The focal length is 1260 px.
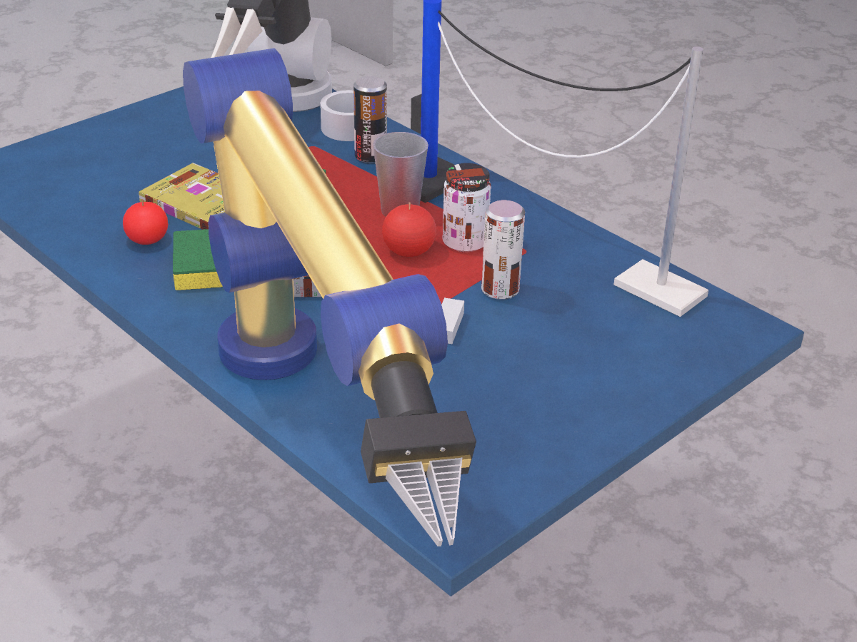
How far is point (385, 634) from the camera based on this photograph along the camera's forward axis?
217.6cm

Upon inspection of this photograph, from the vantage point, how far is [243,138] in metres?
1.42

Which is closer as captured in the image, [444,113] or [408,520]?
[408,520]

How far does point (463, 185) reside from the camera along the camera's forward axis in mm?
1771

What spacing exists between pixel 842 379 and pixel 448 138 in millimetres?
1406

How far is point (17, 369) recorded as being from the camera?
108.37 inches

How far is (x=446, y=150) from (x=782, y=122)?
202.2cm

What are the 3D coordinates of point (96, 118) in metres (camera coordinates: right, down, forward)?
(-0.572, -0.348, 2.162)

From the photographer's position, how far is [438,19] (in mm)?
1835

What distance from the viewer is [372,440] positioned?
1173 mm

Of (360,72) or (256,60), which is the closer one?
(256,60)

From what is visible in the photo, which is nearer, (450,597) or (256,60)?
(256,60)

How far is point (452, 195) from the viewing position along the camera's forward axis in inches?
70.31

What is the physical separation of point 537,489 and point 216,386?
42.8cm

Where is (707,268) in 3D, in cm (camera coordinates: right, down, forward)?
(69.5, -13.1, 313.5)

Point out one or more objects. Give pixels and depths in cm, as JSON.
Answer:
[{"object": "jar", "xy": [465, 206], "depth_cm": 178.8}, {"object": "can", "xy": [368, 115], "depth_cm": 199.6}]

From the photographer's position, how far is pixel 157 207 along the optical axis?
1820mm

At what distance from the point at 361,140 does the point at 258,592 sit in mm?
832
